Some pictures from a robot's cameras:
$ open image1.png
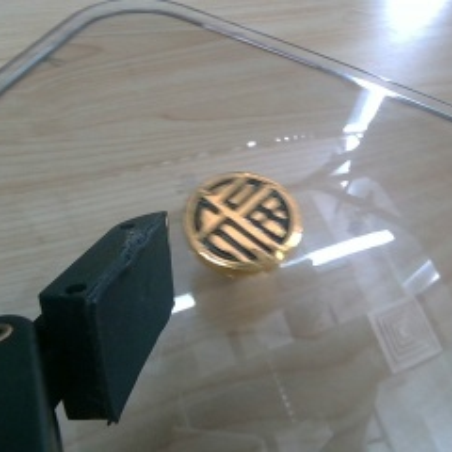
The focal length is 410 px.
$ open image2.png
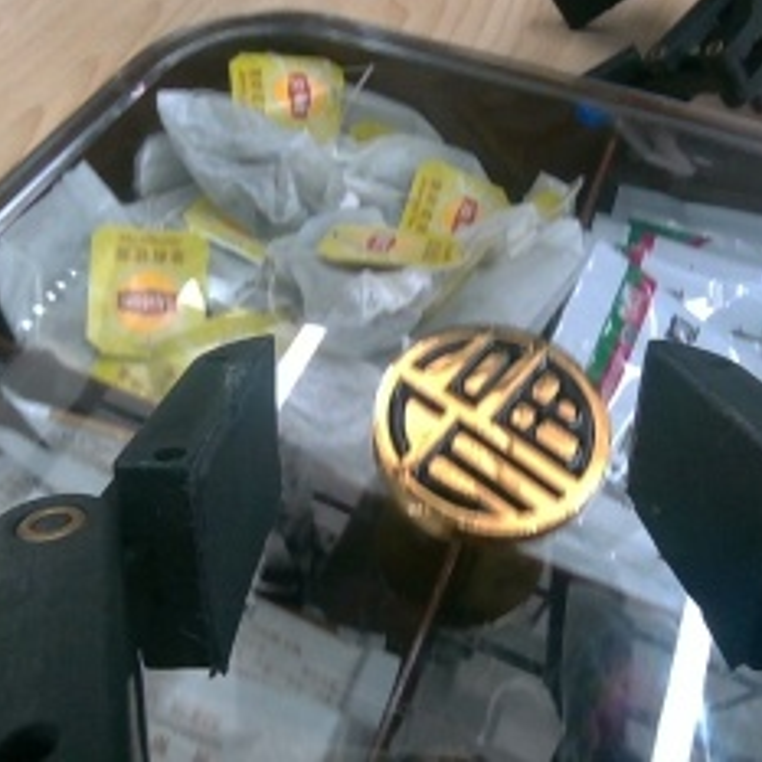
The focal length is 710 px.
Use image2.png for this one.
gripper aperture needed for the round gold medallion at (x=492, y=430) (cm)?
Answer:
3.2
